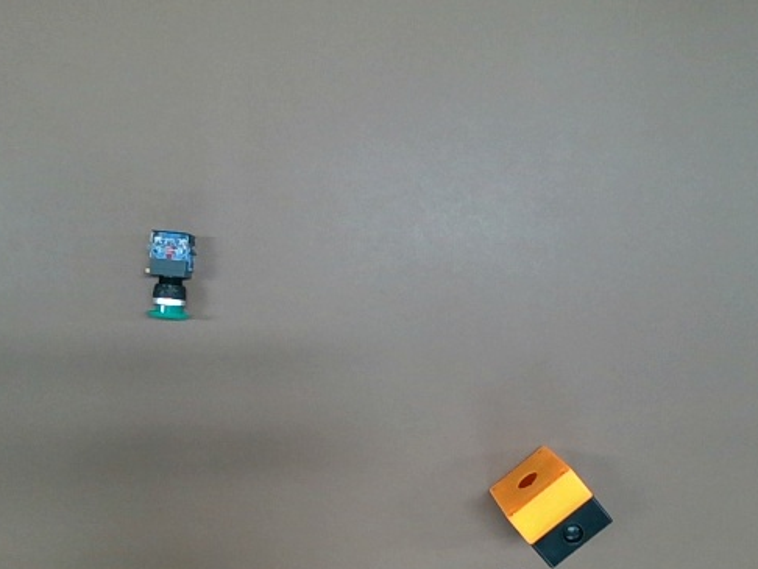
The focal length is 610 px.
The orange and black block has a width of 4 in.
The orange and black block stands 3 in high.
